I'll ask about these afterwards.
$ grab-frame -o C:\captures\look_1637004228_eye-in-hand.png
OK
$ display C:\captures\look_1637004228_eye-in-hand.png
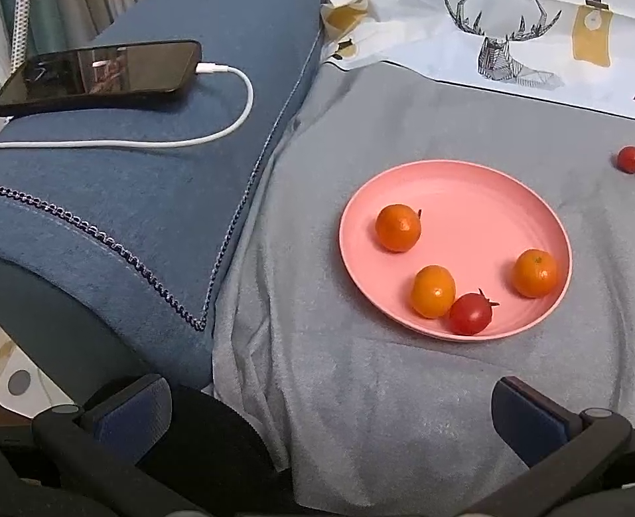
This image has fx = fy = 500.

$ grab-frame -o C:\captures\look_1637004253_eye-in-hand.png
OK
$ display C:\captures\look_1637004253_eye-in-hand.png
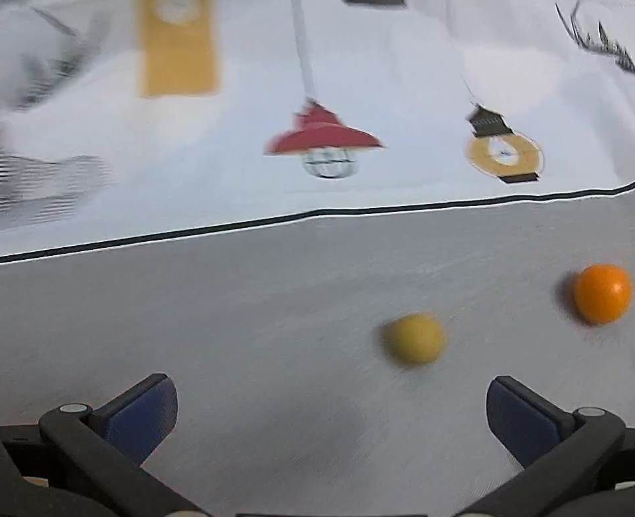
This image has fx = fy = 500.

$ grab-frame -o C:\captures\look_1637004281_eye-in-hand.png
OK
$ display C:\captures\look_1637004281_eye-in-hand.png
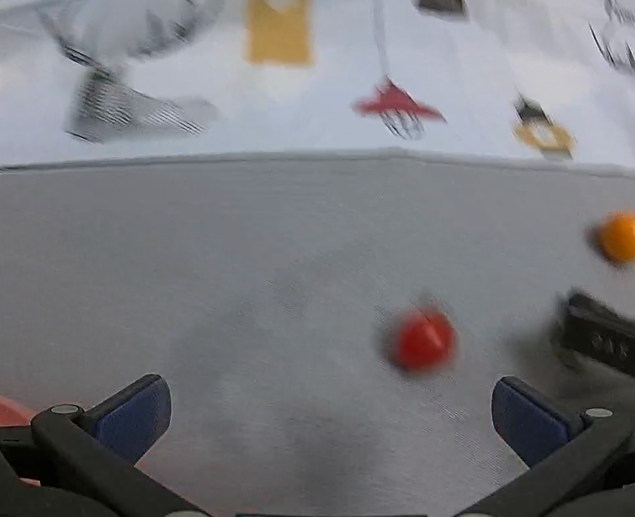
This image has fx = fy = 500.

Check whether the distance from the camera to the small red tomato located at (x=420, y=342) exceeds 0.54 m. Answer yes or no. No.
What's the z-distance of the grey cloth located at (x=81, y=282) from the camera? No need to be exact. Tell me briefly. 0.27 m.
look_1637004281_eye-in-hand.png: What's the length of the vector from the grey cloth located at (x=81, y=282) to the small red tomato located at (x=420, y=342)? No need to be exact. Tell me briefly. Approximately 0.19 m.
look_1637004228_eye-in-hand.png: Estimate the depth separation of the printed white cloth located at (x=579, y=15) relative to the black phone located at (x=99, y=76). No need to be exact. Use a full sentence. The printed white cloth located at (x=579, y=15) is 0.28 m farther back.
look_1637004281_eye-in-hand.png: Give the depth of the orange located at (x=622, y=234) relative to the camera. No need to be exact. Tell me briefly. It's about 0.31 m away.
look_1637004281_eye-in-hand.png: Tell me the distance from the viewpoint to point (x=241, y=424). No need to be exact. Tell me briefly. About 0.22 m.
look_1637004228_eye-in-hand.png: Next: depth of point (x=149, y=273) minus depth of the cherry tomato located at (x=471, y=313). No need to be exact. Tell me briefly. Just about -0.07 m.
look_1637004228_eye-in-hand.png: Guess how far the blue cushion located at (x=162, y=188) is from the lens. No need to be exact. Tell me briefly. The depth is 0.31 m.
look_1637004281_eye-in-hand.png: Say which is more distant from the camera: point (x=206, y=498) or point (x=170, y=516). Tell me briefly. Point (x=206, y=498), I'd say.
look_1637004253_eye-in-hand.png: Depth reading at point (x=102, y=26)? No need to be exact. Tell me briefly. Estimated at 0.32 m.
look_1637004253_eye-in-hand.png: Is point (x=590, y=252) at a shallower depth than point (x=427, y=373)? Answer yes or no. No.
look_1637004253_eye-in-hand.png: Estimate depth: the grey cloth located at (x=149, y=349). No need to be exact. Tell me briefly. 0.24 m or so.
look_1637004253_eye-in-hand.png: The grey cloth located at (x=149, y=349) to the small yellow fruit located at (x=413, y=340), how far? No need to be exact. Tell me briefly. Looks like 0.14 m.
